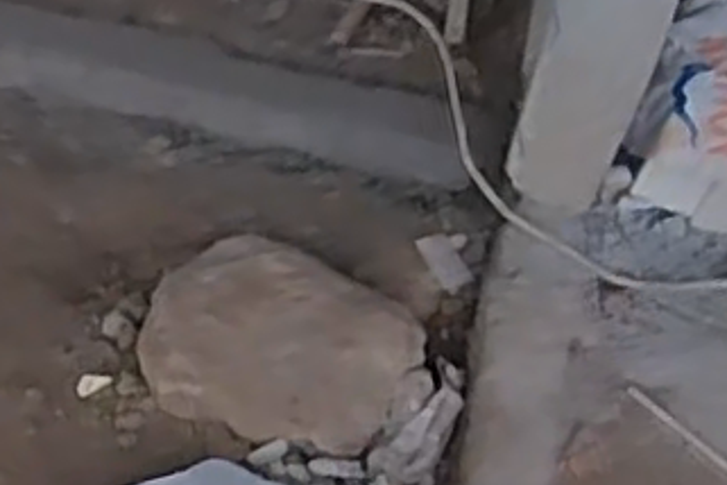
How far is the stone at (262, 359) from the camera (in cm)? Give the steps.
Edge pixels: (150, 300), (403, 385)
True size: about 34.3 cm
Size in the image = sqrt((403 - 150)^2 + (385 - 300)^2) = 267 px
Focal length: about 1310 px
Depth = focal length * true size / size in the image = 1310 * 34.3 / 267 = 168.3 cm
